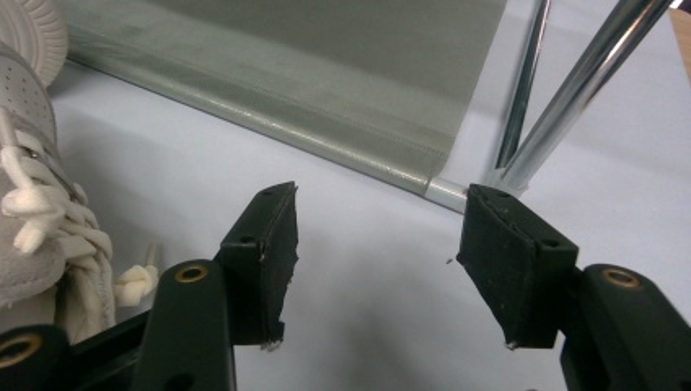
Q: Is distance camera to pixel <315, 297> smaller than 0.27 metres? Answer yes or no.
A: Yes
Q: How far away does pixel <662, 276> sit from the point where this was shot? I need it in m.
A: Approximately 0.149 metres
Q: Can you see whether pixel <646, 158> or pixel <592, 220> is farther from the camera?
A: Pixel <646, 158>
Q: whats closer to the camera pixel <336, 323> or pixel <310, 186>
A: Pixel <336, 323>
Q: Tell me the distance from the viewpoint to pixel <559, 134>. I need it in m.
A: Approximately 0.114 metres
Q: What is the true 3D distance from pixel <559, 134> to pixel <310, 186>? I need it in m.
A: Approximately 0.101 metres
Q: If you measured straight from pixel <592, 220> to pixel <646, 158> with a ruler, what would you get? I need it in m.
A: Approximately 0.065 metres
Q: Tell me the distance between pixel <662, 276> and pixel <315, 297>. I need it in m.
A: Approximately 0.147 metres
